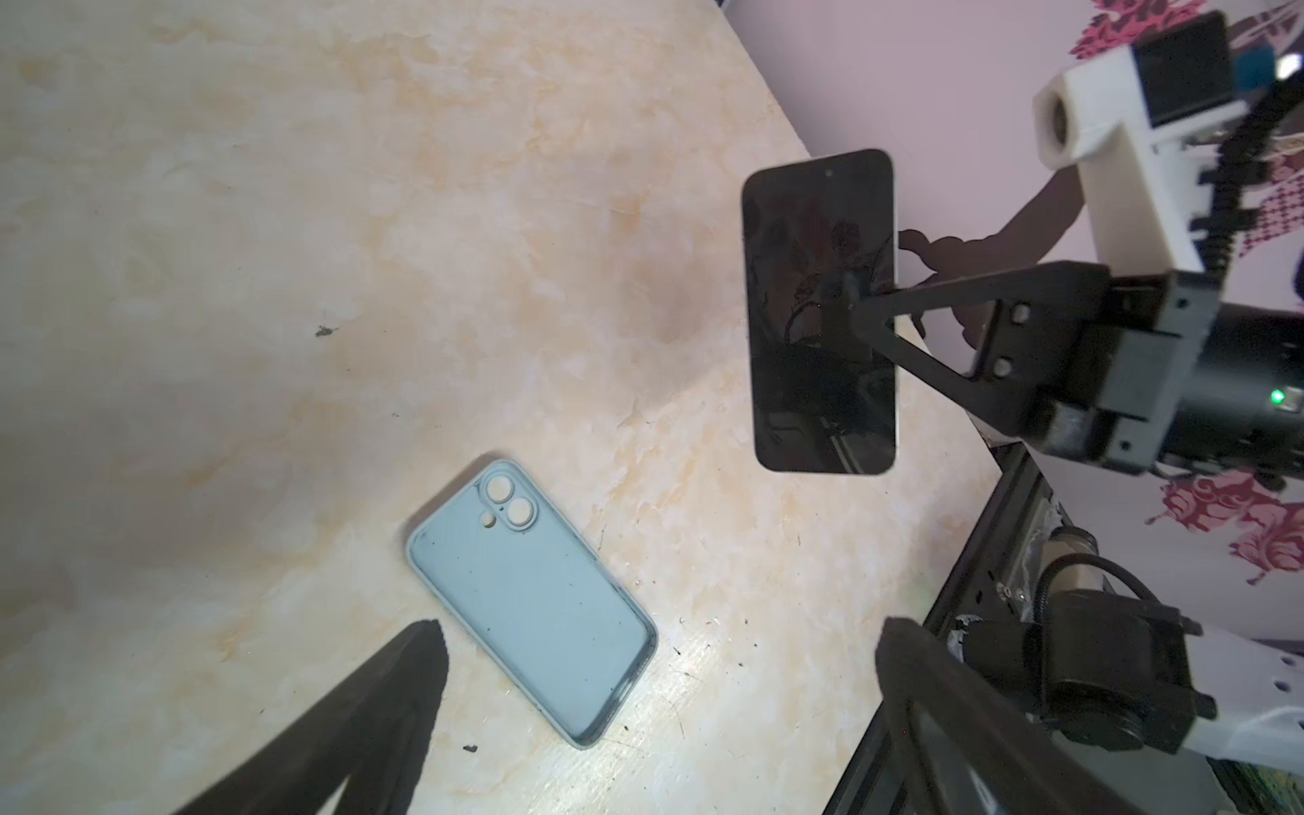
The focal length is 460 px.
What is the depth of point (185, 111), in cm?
26.4
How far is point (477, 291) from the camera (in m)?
0.32
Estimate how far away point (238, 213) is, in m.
0.26
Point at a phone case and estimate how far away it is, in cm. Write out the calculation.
Pixel: (523, 584)
Opposite edges: (450, 500), (625, 696)
Size in pixels = sqrt((625 - 450)**2 + (696 - 500)**2) = 263 px
Physical size ~ 15.3 cm
Distance = focal length * physical size / size in pixels = 460 * 15.3 / 263 = 26.8 cm
